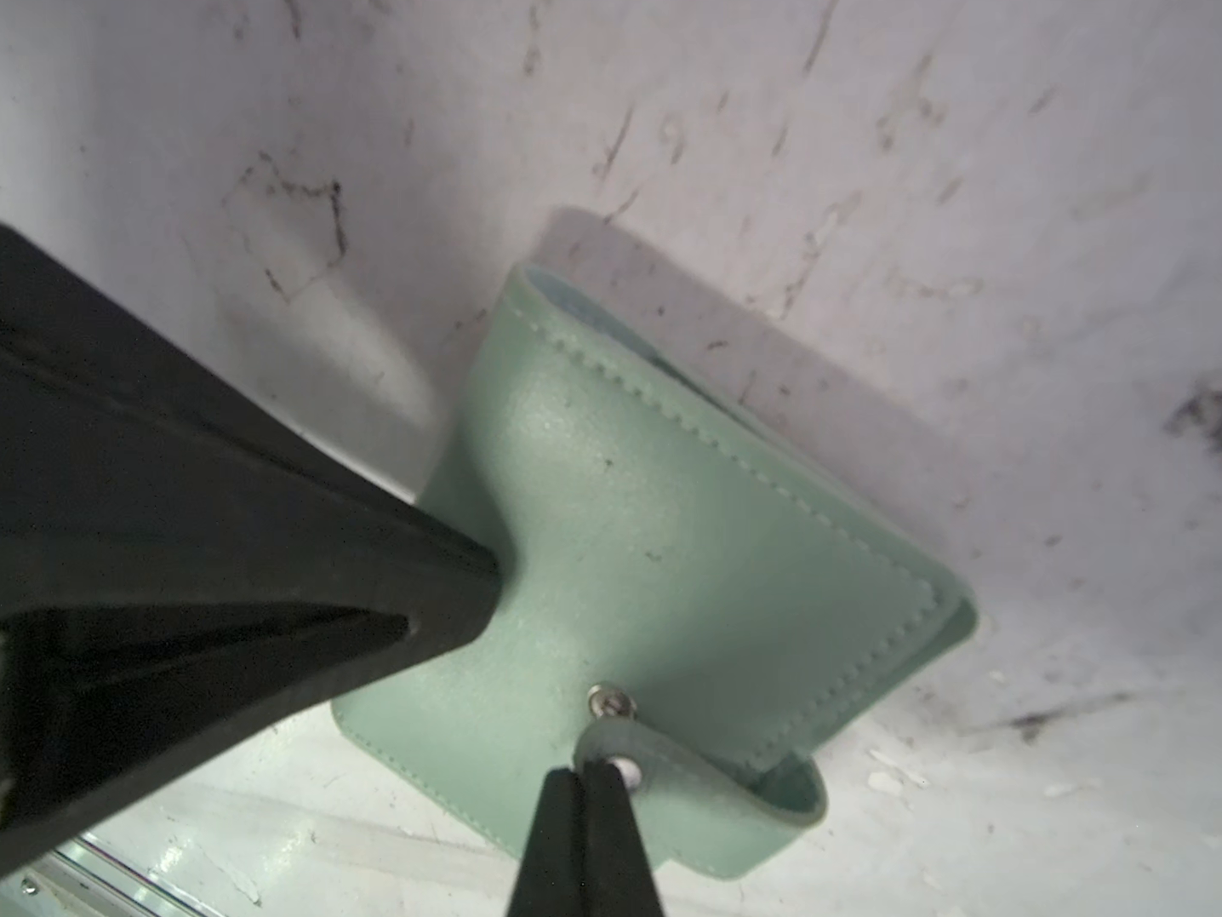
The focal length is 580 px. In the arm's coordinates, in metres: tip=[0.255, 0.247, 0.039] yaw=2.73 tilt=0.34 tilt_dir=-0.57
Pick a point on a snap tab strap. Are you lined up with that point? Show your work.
Snap tab strap: pixel (706, 796)
Where the gripper would land: (601, 746)
Offset right in the image ≈ 0.020 m
Offset up in the image ≈ 0.000 m
Image right, in the arm's axes = (cos(yaw), sin(yaw)) = (cos(2.73), sin(2.73)) = (-0.916, 0.400)
Image up, in the arm's axes = (-sin(yaw), cos(yaw)) = (-0.400, -0.916)
Move = offset right · image right + offset up · image up = 0.020 · (-0.916, 0.400) + 0.000 · (-0.400, -0.916) = (-0.018, 0.008) m
New position = tip + move = (0.255, 0.247) + (-0.018, 0.008) = (0.237, 0.255) m
Distance to move = √((-0.018)² + 0.008²) = 0.01970 m
Lined up (within 0.02 m)? 0.01970 < 0.02, so yes
